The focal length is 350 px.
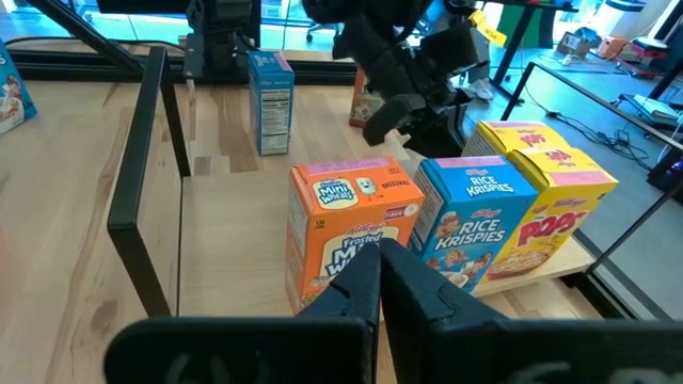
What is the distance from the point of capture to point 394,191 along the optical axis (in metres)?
0.206

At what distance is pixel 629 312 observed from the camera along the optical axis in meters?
0.357

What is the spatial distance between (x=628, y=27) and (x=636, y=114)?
2.045 metres

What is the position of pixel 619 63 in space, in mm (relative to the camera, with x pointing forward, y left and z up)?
(4276, -3382, 1610)

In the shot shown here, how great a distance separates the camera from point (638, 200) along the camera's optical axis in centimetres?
219.5

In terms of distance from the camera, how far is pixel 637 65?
4.218 meters

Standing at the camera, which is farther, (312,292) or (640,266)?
(640,266)

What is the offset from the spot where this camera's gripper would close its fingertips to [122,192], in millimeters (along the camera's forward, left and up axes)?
(48, 114, 19)

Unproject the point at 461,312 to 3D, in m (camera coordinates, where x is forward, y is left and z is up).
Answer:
(0.062, -0.020, -0.021)

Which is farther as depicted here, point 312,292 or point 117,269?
point 117,269

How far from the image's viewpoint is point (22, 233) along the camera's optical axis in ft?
1.105

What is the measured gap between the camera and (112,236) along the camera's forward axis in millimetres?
147

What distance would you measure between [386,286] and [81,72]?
0.689 m

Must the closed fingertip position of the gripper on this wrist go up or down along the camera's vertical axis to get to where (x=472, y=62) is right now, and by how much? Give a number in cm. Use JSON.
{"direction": "up", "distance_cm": 13.9}

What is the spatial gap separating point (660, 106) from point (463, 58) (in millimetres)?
3833

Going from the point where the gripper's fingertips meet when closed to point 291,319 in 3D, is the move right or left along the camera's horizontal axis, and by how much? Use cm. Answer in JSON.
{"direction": "left", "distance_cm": 1.6}

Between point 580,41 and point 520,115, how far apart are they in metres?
2.052

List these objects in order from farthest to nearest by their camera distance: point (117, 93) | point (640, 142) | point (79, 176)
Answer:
1. point (640, 142)
2. point (117, 93)
3. point (79, 176)

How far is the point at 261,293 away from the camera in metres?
0.280

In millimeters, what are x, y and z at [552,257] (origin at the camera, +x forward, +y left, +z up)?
(362, -215, -68)

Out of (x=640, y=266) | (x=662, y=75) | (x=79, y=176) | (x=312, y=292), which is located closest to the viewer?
(x=312, y=292)

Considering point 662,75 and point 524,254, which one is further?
point 662,75

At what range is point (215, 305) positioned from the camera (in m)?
0.267

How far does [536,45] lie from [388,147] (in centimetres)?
432.9

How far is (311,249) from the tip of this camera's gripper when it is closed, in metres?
0.101

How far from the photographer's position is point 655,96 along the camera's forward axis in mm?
3210

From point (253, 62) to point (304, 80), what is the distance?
26.0cm
